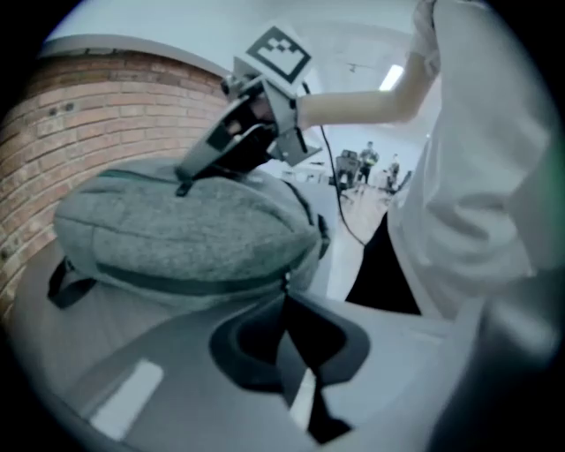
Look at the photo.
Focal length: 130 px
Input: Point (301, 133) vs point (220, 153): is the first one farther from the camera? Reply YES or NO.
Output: YES.
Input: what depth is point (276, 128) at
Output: 11.0 centimetres.
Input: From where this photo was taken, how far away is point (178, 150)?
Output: 54.2 centimetres.
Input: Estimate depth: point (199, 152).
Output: 10.5 centimetres.
